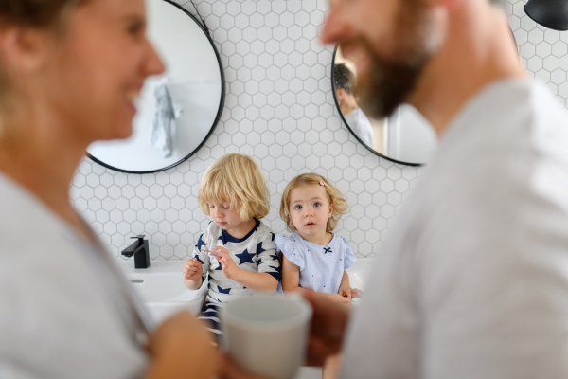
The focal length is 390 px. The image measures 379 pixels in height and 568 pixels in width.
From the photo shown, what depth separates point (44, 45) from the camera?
0.42 m

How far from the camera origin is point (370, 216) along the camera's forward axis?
5.74 feet

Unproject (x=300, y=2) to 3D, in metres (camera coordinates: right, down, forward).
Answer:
(0.07, -0.77, 1.62)

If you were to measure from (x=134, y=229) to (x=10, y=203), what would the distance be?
4.90ft

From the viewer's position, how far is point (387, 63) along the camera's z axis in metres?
0.47

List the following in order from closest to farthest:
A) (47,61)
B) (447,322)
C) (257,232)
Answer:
(447,322) → (47,61) → (257,232)

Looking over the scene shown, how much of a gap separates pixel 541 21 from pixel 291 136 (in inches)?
37.4

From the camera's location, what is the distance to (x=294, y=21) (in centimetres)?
163

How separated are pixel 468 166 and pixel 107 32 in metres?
0.41

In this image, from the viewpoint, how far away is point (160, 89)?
1646 mm

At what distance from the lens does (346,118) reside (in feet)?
5.39

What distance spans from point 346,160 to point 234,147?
495 millimetres

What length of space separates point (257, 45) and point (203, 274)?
0.98 meters

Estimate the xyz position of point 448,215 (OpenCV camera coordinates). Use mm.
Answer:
(146, 23, 349)

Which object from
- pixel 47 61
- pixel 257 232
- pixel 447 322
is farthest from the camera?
pixel 257 232

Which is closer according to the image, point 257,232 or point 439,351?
point 439,351

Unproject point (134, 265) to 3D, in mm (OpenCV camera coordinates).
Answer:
(-647, 330, 1700)

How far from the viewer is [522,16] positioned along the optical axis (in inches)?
63.3

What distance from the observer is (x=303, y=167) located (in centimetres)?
171

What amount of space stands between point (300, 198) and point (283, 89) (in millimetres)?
482

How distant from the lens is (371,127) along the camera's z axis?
1.65 metres

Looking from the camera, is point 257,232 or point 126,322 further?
point 257,232

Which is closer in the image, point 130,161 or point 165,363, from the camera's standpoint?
point 165,363
